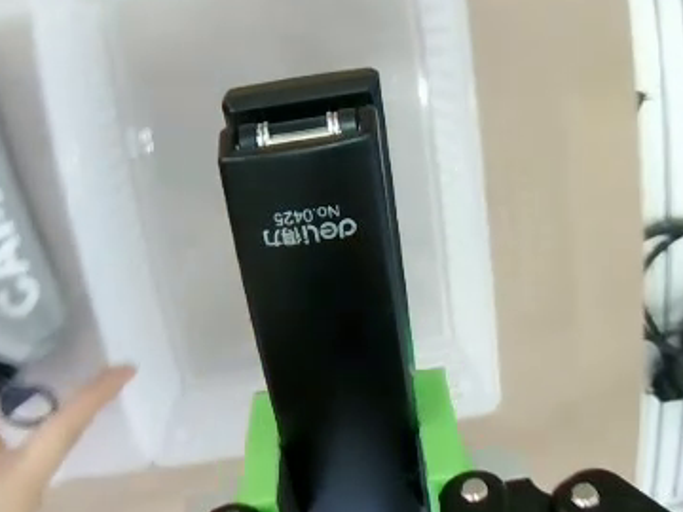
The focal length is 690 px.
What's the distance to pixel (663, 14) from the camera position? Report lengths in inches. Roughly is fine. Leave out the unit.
23
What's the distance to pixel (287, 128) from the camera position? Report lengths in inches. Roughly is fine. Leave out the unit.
5
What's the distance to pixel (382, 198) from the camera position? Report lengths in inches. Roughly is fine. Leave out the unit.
5
